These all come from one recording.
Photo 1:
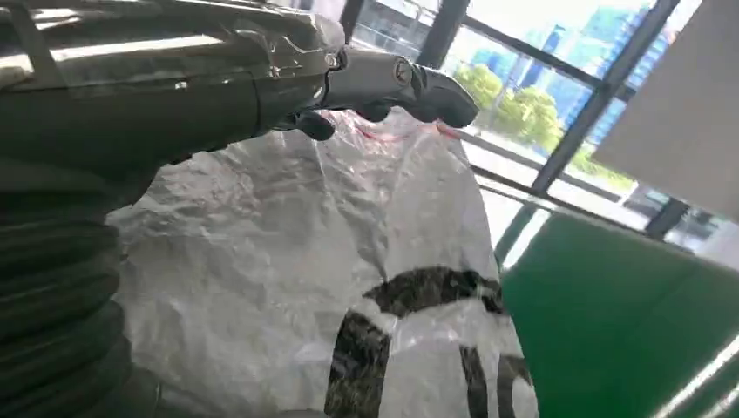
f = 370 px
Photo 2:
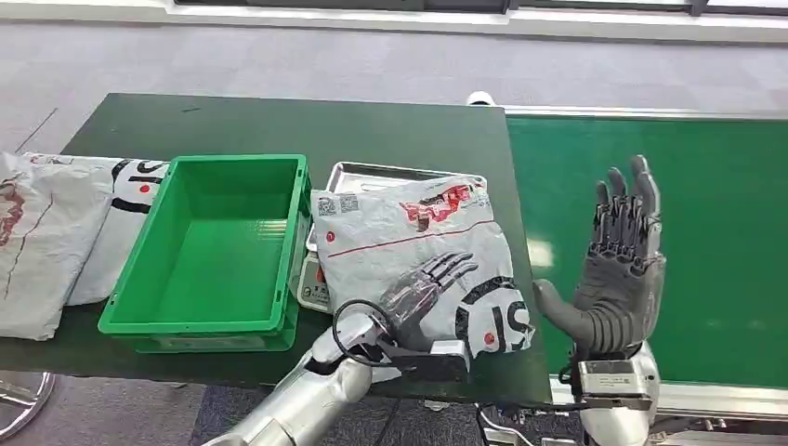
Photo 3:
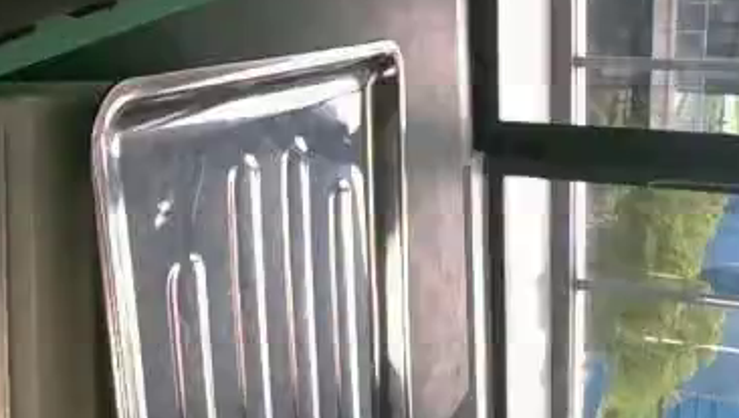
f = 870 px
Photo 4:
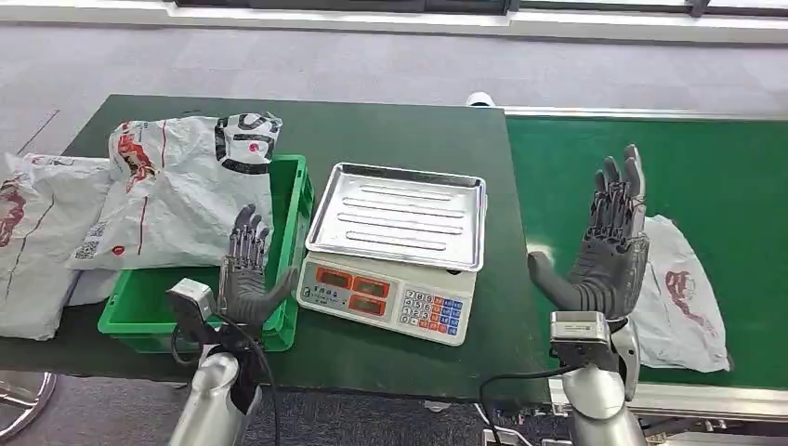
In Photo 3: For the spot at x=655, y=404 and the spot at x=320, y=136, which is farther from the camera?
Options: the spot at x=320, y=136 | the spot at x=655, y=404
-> the spot at x=655, y=404
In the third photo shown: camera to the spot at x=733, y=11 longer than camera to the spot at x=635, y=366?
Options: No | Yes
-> No
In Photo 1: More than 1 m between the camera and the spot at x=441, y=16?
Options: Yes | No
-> Yes
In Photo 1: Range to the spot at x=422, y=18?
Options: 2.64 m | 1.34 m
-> 2.64 m
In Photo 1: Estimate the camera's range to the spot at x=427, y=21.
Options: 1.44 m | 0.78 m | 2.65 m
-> 2.65 m
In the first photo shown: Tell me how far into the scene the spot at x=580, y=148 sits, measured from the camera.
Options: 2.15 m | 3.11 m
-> 3.11 m
